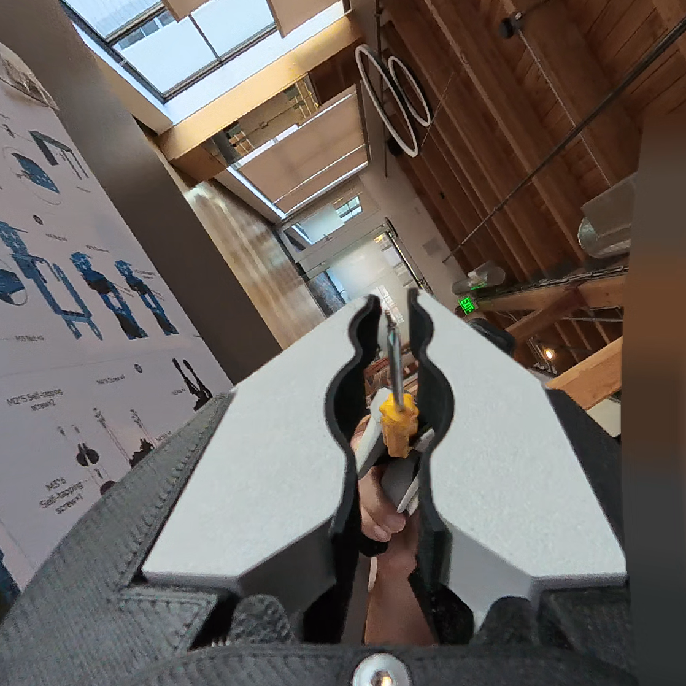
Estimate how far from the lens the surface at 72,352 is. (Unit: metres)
0.215
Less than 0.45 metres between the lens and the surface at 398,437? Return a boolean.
true
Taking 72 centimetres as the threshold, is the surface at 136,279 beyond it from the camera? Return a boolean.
false
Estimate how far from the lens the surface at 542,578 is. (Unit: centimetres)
6.1
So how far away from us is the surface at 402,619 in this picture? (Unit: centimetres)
36.4
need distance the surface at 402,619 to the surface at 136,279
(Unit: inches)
11.8
